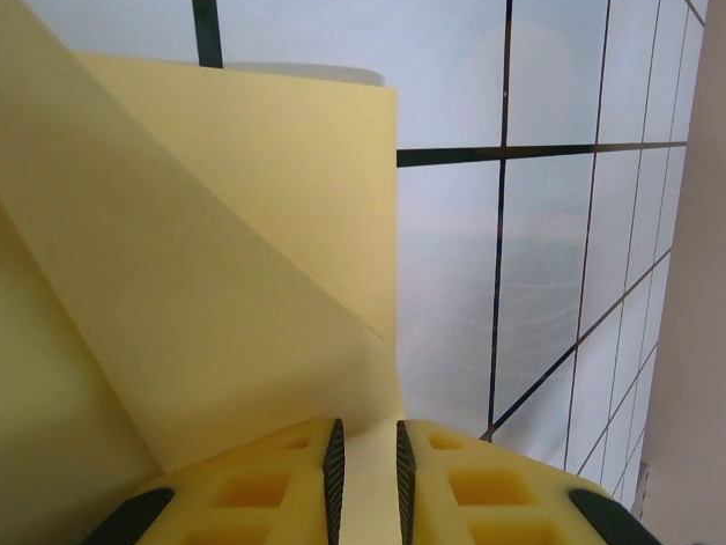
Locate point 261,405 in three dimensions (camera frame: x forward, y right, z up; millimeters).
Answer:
(82, -18, -24)

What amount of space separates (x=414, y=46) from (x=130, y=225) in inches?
2.93

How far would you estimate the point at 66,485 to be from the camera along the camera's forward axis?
6.1 cm

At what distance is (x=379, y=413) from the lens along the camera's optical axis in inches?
4.36

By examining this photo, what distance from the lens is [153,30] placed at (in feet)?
0.200

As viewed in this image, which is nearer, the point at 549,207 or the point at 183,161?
the point at 183,161

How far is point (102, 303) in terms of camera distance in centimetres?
6.1

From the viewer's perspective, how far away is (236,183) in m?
0.073

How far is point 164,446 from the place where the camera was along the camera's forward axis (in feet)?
0.227

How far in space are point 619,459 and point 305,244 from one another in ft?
1.411

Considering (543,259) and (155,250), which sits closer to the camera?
(155,250)

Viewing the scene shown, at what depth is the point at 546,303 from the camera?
19.3cm

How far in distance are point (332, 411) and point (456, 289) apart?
0.182 feet

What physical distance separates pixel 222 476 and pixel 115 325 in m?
0.027

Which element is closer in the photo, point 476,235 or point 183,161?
point 183,161

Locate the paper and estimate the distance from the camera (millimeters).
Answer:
(227, 282), 73 millimeters

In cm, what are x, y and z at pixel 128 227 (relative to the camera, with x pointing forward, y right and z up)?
(6.1, -3.1, 0.6)

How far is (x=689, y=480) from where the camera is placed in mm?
558
